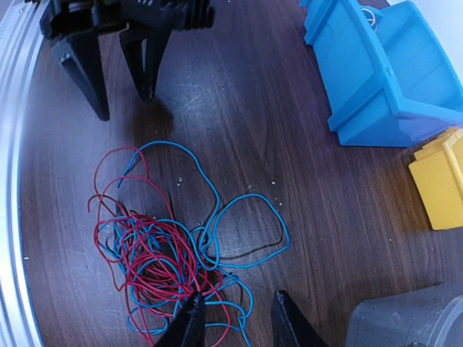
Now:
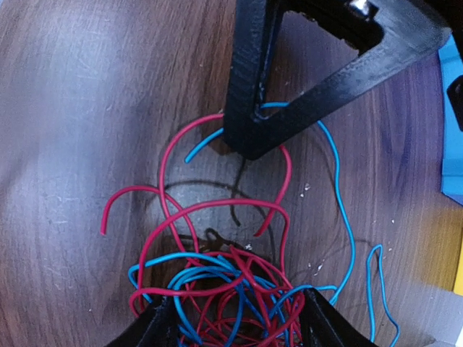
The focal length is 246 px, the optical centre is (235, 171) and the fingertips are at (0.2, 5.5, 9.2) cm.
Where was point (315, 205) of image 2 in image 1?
[189, 188]
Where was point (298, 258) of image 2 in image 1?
[188, 220]
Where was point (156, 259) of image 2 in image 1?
[103, 224]
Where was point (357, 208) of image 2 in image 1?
[226, 182]
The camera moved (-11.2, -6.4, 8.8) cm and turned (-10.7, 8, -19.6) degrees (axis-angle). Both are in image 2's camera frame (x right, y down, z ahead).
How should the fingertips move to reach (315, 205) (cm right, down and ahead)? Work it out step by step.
Match in image 1: (189, 188)
Lens distortion: small
Corrected for the turn = (189, 188) rotated by (10.7, -8, 19.6) degrees = (157, 119)
Shift in x = 157 − 315 = -158 px
Pixels from centre = 157 − 235 = -78 px
Depth = (focal length × move right − pixels from centre × move ahead) ÷ shift = (246 × (-11.2) − (-78) × 8.8) ÷ (-158) = (-2755.2 − (-686.4)) ÷ (-158) = -2068.8 ÷ (-158) = 13.1 cm
Right of the camera ≈ 4.4 cm
Down from the camera ≈ 1.9 cm
From the fingertips = (right, down, depth) − fingertips = (4.4, 1.9, 13.1) − (0.2, 5.5, 9.2) = (4.2, -3.6, 3.9) cm
If I closed now, would that point be between the fingertips? no
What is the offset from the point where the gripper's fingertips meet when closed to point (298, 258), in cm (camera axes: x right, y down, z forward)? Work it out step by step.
Match in image 1: (188, 220)
Lens distortion: small
Corrected for the turn = (188, 220) rotated by (10.7, -8, 19.6) degrees = (146, 150)
Shift in x = 146 − 298 = -152 px
Pixels from centre = 146 − 235 = -89 px
Depth = (focal length × move right − pixels from centre × move ahead) ÷ shift = (246 × (-11.2) − (-89) × 8.8) ÷ (-152) = (-2755.2 − (-783.2)) ÷ (-152) = -1972 ÷ (-152) = 13.0 cm
Right of the camera ≈ 3.6 cm
Down from the camera ≈ 4.9 cm
From the fingertips = (right, down, depth) − fingertips = (3.6, 4.9, 13.0) − (0.2, 5.5, 9.2) = (3.4, -0.6, 3.8) cm
If I closed now, would that point be between the fingertips? no
